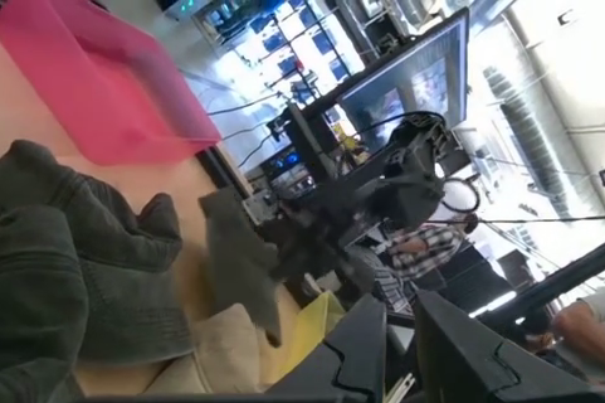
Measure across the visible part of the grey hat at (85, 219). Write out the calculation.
Real span ~ 19.6 cm
Opposite edges: (35, 144), (177, 355)
Apparent span = sqrt((177 - 35)**2 + (355 - 144)**2) = 254 px
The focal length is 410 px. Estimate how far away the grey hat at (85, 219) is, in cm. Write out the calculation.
Distance from the camera = focal length * real span / apparent span = 410 * 19.6 / 254 = 31.6 cm
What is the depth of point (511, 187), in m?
4.82
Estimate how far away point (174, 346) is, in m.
0.34
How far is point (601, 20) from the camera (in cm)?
322.8
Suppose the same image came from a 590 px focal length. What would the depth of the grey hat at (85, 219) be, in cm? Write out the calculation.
Distance from the camera = focal length * real span / apparent span = 590 * 19.6 / 254 = 45.5 cm
